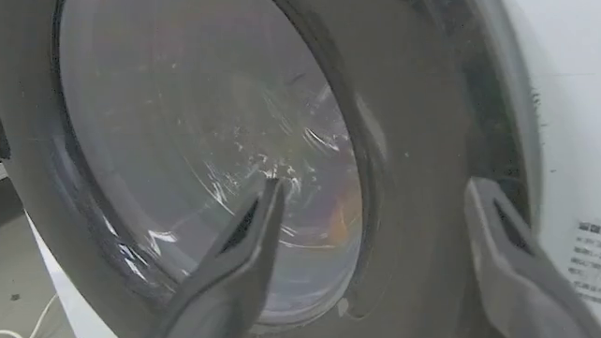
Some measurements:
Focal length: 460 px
depth from camera for pixel (21, 198)
(in meters)
It's 0.484 meters away.
I want to know how far pixel (16, 145) is from the camera. (in meters)
Its depth is about 0.458 meters.
Between pixel (584, 266) and pixel (97, 277), what's closest to the camera?
That's pixel (584, 266).
Give me the depth of pixel (224, 168). (in meters)
That's 0.399 meters.
depth of pixel (100, 227)
(in meters)
I'd estimate 0.464 meters.
